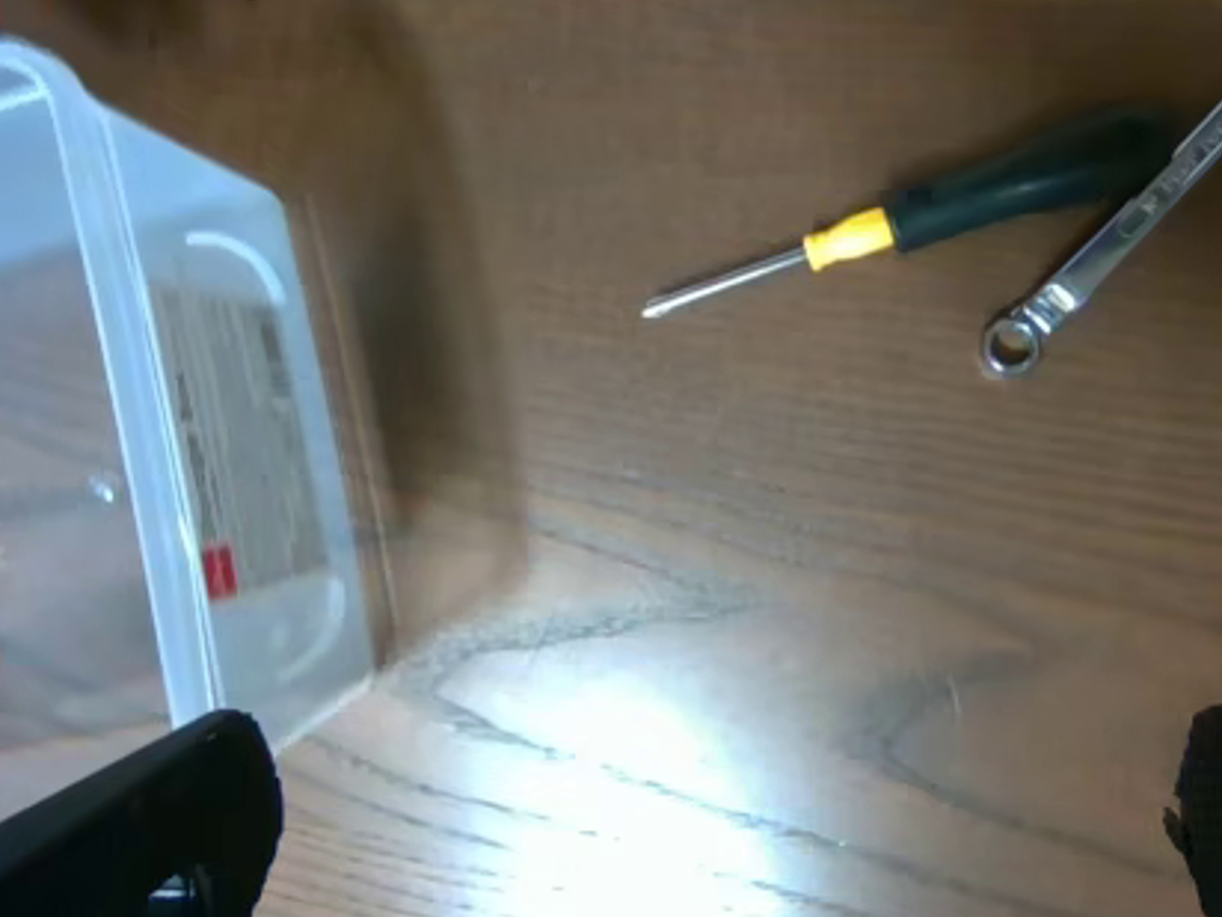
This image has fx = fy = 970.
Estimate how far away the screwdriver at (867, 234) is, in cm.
26.2
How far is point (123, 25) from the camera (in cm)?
31.3
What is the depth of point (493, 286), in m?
0.294
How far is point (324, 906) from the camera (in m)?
0.306
